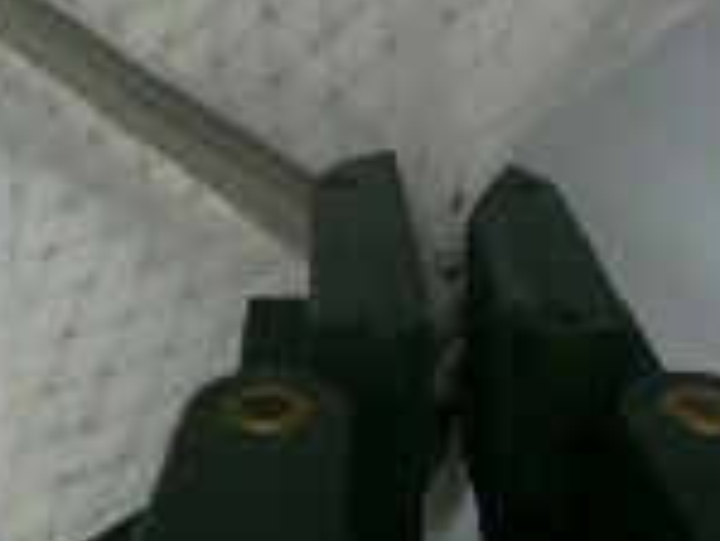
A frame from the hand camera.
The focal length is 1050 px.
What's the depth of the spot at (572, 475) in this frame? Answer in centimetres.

7.8 centimetres from the camera.

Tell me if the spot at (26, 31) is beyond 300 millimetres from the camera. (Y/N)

N.

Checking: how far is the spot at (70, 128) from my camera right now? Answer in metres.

The depth is 0.127 metres.

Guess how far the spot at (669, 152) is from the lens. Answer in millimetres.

Estimated at 148 millimetres.

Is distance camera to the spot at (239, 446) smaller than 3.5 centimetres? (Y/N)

N.

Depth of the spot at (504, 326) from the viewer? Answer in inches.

The spot at (504, 326) sits about 3.1 inches away.

